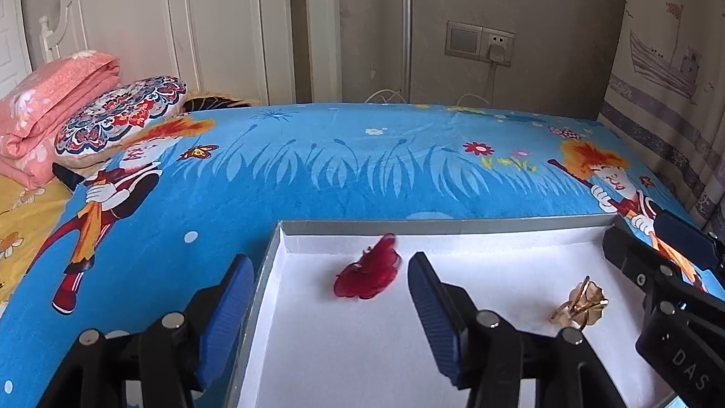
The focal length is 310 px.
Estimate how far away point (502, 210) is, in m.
0.246
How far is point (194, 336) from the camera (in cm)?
6.9
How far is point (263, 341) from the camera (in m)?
0.153
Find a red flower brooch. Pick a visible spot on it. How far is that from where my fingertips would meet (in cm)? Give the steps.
Where the fingertips would meet: at (330, 264), depth ≈ 13.1 cm
Red flower brooch: at (366, 277), depth ≈ 18.1 cm
Forward = object depth − fingertip depth = 18.1 − 13.1 = 5.0 cm
Right of the fingertips ≈ 2.2 cm
Down from the fingertips ≈ 2.2 cm
Distance = √(forward² + right² + down²) = √(5.0² + 2.2² + 2.2²) = 5.9 cm
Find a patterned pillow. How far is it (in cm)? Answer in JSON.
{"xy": [94, 134], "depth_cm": 49.8}
